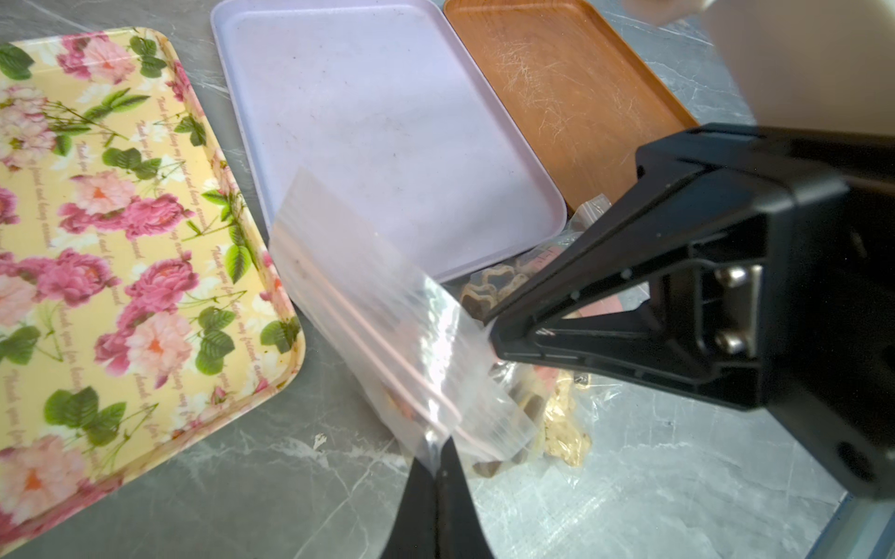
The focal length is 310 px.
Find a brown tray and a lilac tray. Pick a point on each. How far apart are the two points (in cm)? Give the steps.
Brown tray: pixel (588, 105), depth ≈ 33.8 cm
Lilac tray: pixel (368, 103), depth ≈ 27.7 cm
Gap across the image ≈ 22.7 cm
Depth gap = 33.8 - 27.7 = 6.1 cm
Total distance = √(gap across the image² + depth gap²) = √(22.7² + 6.1²) = 23.5 cm
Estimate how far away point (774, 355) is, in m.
0.086
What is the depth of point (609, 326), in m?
0.115
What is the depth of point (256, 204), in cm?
21.9
